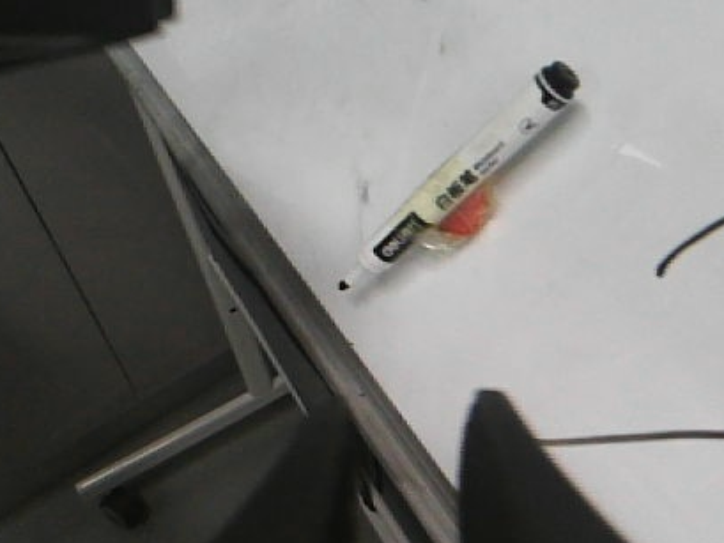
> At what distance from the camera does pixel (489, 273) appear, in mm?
Close to 335 millimeters.
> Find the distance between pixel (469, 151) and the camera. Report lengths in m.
About 0.316 meters from the camera.
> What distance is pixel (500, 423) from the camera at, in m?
0.101 meters.
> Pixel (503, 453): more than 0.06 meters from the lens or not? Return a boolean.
True
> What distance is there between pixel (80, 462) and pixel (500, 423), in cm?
Roughly 138.8 centimeters.
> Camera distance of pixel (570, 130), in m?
I'd say 0.313 meters.
